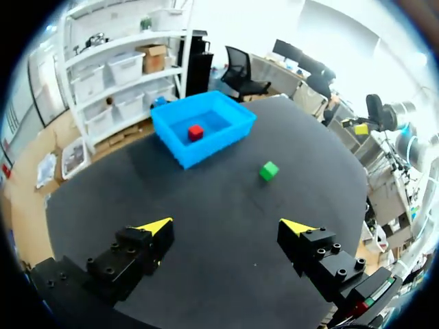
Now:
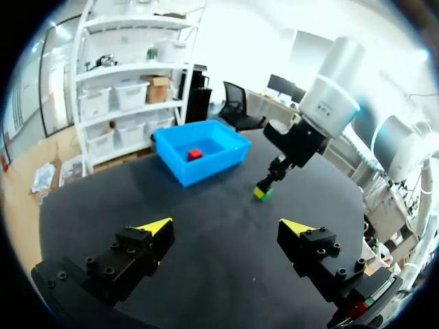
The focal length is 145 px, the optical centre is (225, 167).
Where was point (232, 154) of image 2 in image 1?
[235, 131]
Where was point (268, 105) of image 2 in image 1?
[273, 69]
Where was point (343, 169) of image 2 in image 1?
[348, 143]
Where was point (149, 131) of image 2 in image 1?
[149, 101]
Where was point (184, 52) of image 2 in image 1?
[180, 19]
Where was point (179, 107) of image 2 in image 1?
[179, 74]
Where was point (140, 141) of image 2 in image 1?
[140, 112]
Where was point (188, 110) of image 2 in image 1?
[189, 76]
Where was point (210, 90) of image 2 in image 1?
[211, 55]
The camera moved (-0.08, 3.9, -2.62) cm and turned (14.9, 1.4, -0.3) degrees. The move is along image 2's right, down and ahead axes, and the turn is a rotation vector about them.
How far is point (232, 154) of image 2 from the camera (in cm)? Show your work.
Match in image 1: (235, 131)
Lens distortion: small
Without the rotation = (235, 131) rotated by (-14.9, -1.4, 0.3) degrees = (231, 169)
Disparity in y = 169 - 154 = 15 px
Pixels from centre = 169 - 167 = 2 px
Depth = (focal length * move down - pixels from centre * move ahead) / disparity = (145 * 3.9 - 2 * (-2.62)) / 15 = (565.5 - (-5.24)) / 15 = 570.74 / 15 = 38.0 cm
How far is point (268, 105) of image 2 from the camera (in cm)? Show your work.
Match in image 1: (273, 69)
Lens distortion: too large to triangulate
Estimated depth ≈ 297.9 cm
